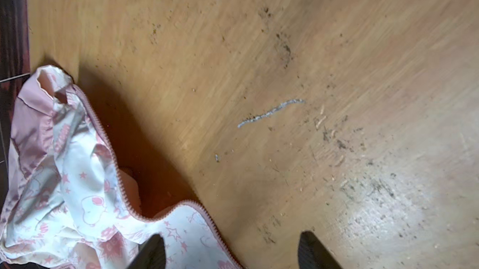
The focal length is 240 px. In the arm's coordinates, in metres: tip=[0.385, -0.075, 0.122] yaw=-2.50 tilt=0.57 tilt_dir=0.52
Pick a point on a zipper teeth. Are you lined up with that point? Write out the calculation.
Zipper teeth: at (189, 203)
Where the gripper would land: (306, 127)
Error right in the image ≈ -0.120 m
Error up in the image ≈ -0.125 m
Image right, in the arm's axes = (cos(yaw), sin(yaw)) = (cos(-2.50), sin(-2.50)) = (-0.801, -0.598)
Image up, in the arm's axes = (-sin(yaw), cos(yaw)) = (0.598, -0.801)
Move = error right × image right + error up × image up = -0.120 × (-0.801, -0.598) + (-0.125) × (0.598, -0.801) = (0.021, 0.172) m
New position = tip + move = (0.385, -0.075) + (0.021, 0.172) = (0.406, 0.097) m
Distance to move = √(0.021² + 0.172²) = 0.173 m
Lined up (within 0.02 m)? 0.173 ≥ 0.02, so no
